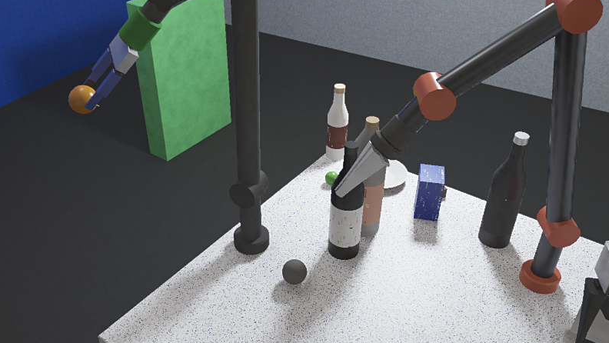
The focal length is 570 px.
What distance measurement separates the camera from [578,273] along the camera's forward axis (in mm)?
1347

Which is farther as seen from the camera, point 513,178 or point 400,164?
point 400,164

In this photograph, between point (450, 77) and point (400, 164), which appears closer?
point (450, 77)

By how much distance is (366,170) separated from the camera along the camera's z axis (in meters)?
1.12

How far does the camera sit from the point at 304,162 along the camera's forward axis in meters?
2.94

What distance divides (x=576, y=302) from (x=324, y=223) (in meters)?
0.60

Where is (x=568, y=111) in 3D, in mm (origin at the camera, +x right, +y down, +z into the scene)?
(475, -108, 1039)

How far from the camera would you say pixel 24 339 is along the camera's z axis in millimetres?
1995

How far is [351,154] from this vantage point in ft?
4.01

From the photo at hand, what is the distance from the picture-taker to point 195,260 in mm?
1355

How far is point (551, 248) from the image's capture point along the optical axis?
1234 mm

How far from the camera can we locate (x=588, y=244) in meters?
1.43

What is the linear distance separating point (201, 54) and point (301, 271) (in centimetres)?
185.9

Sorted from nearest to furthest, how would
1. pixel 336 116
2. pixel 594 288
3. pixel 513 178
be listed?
pixel 594 288
pixel 513 178
pixel 336 116

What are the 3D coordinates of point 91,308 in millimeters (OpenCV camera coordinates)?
(-795, 511, 2116)

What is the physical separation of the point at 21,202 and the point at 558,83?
2.40m

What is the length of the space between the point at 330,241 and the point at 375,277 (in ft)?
0.44
